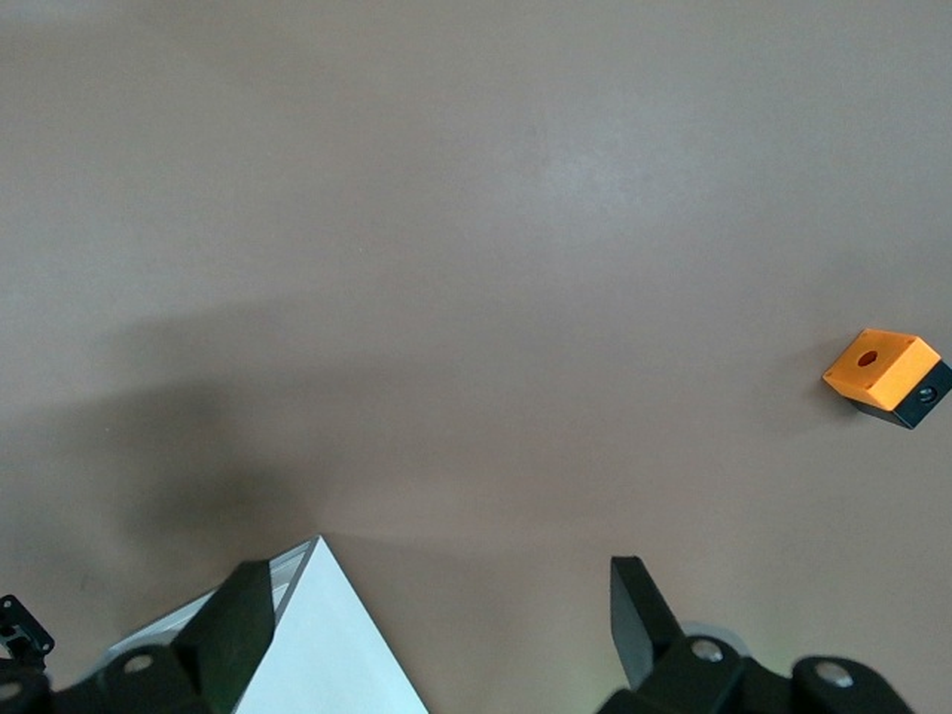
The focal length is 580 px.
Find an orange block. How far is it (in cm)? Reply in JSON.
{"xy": [881, 368], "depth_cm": 57.1}
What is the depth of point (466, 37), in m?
0.564
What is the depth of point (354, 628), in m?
0.606
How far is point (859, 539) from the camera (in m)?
0.674
